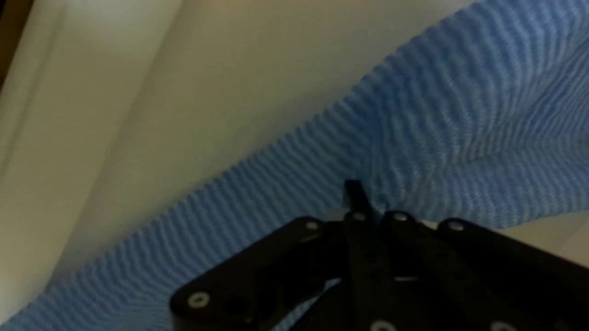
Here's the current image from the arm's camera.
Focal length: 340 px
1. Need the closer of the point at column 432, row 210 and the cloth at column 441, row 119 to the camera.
The cloth at column 441, row 119, I think.
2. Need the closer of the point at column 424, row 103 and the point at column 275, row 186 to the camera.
The point at column 424, row 103, I think.
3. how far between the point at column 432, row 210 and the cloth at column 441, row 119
That's roughly 4.8 centimetres.
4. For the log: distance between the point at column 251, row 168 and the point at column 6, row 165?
Looks like 12.5 centimetres.
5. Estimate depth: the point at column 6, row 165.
The camera is 17.4 centimetres from the point at column 6, row 165.
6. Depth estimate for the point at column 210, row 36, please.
16.6 centimetres, roughly.
